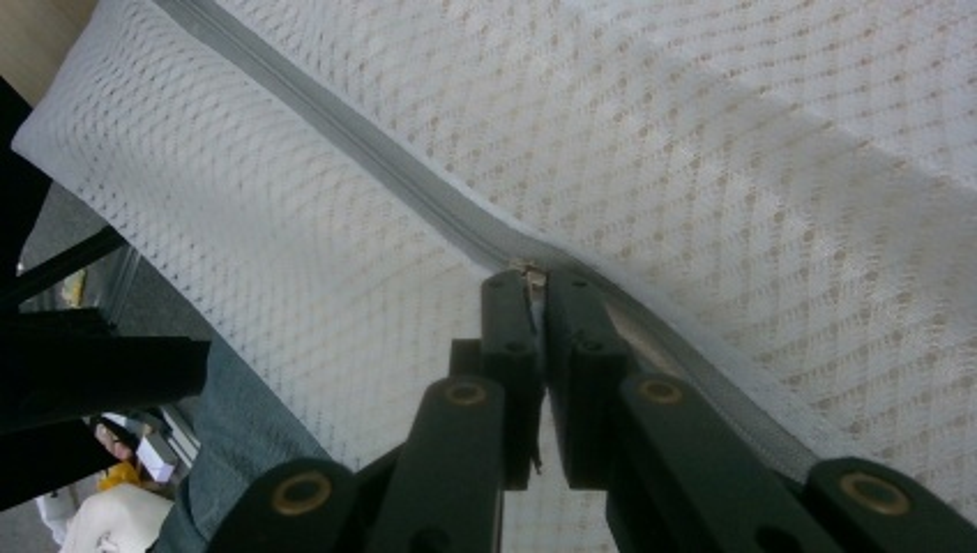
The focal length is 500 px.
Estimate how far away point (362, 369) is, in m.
0.166
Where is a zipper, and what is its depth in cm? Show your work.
Position in the image: (496, 240)
Edges: (468, 254), (496, 214)
Span in the image = √((496 - 468)² + (254 - 214)²) = 49 px
Physical span ≈ 1.5 cm
Depth = focal length × physical span / span in the image = 500 × 1.5 / 49 = 15.3 cm
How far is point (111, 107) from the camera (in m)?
0.199
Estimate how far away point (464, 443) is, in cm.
6.0
